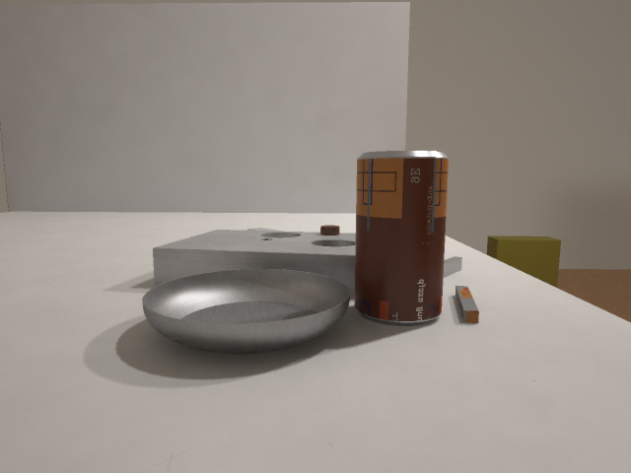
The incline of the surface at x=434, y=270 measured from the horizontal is 90°.
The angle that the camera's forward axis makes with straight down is 82°.
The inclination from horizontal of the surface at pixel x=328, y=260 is 90°.
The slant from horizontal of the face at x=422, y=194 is 90°.
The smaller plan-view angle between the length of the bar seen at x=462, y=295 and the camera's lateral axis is 76°.
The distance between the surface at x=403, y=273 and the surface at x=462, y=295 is 0.086 m.
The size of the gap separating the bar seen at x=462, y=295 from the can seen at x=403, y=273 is 0.015 m.
